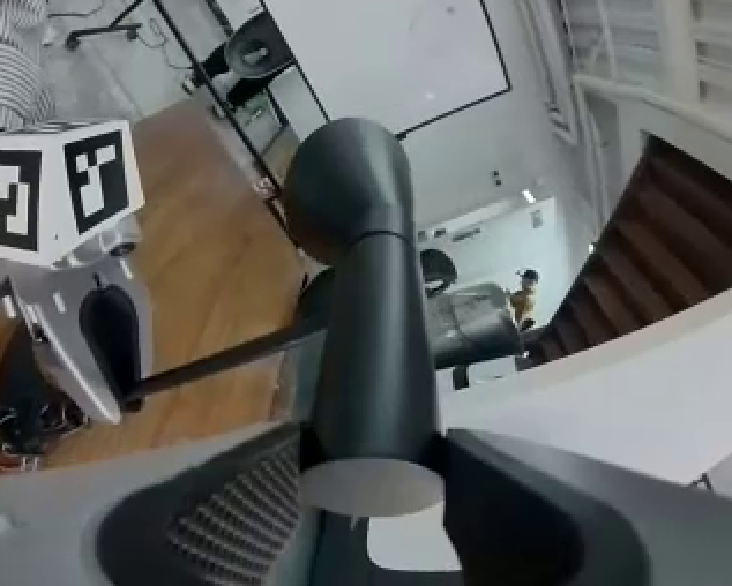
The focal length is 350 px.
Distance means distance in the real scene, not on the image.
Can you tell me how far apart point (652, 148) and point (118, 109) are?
3254 mm

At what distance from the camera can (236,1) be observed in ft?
7.94

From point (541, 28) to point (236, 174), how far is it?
2.86 m

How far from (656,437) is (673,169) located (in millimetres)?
1586

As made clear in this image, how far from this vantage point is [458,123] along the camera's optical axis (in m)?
3.15

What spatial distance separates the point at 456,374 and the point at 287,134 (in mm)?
2670

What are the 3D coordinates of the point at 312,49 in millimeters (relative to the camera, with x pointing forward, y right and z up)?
(1358, -250, 1102)

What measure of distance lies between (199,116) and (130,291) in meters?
0.75

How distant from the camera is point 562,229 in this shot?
3823 millimetres

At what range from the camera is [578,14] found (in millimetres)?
2052

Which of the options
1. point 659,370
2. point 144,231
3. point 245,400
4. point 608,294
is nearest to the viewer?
point 144,231

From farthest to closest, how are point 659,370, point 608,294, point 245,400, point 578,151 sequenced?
point 578,151 > point 608,294 > point 659,370 > point 245,400

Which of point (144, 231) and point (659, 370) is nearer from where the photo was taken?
point (144, 231)

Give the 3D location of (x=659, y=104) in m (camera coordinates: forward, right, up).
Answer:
(1.464, 1.694, 1.047)

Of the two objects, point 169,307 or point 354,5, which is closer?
point 169,307

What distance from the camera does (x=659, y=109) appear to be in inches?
58.56

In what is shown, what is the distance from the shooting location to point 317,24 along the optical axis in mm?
1278

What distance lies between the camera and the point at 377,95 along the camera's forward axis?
1496 millimetres

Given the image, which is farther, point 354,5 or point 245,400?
point 354,5

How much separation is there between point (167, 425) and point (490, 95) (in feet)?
5.74

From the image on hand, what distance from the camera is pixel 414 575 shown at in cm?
104.2

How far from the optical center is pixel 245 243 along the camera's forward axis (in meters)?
0.83

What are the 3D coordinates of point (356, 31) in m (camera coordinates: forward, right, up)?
(1.294, -0.047, 1.153)
